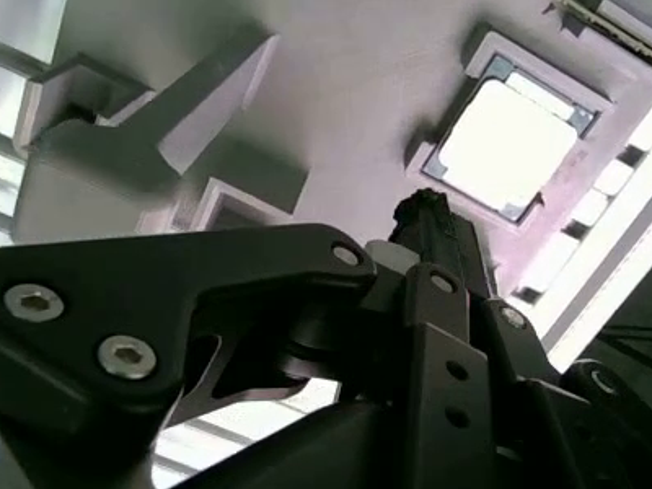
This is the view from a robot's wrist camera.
camera-to-point x=199, y=66 distance (cm) ... 20.0
range to point x=527, y=41 (cm) ... 24.2
farther target (point x=202, y=7, point x=405, y=250) ... point x=202, y=7
point x=105, y=44 camera depth (cm) ... 26.6
point x=440, y=152 depth value (cm) ... 25.2
point x=105, y=44 → point x=647, y=83 length (cm) ... 21.3
estimated 3D distance, point x=527, y=41 to point x=405, y=250 (cm) ... 14.0
